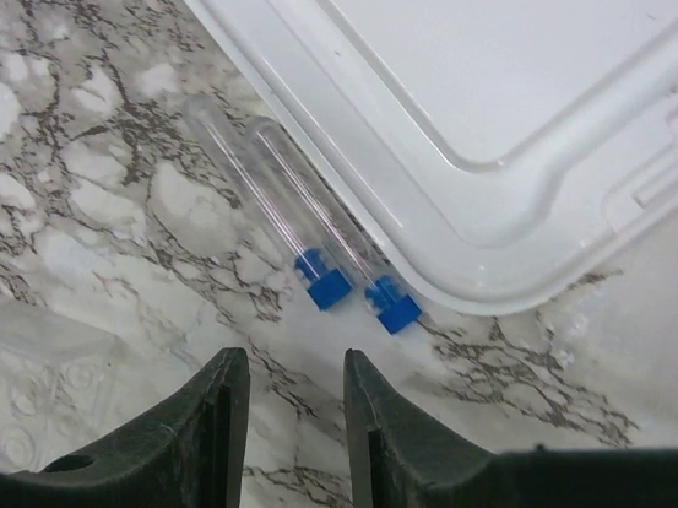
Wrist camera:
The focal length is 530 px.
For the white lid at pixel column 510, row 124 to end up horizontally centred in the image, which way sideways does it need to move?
Left
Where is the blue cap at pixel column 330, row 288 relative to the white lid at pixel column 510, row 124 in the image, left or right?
Left
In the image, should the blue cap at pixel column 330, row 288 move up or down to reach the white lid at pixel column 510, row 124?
Up
